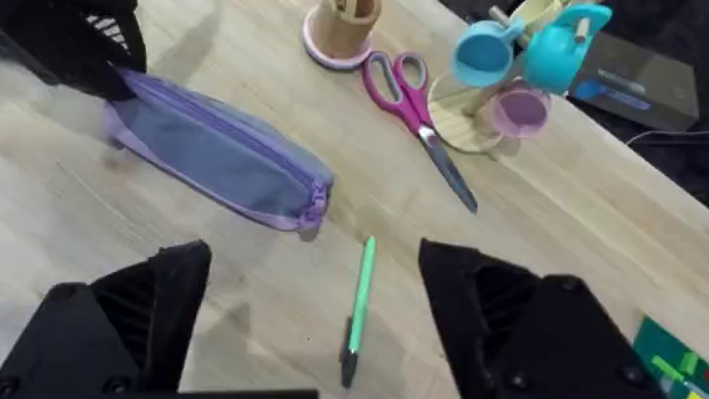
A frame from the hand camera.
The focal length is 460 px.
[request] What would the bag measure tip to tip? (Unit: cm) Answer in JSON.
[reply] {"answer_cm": 18.5}
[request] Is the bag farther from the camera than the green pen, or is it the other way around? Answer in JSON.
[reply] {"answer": "green pen"}
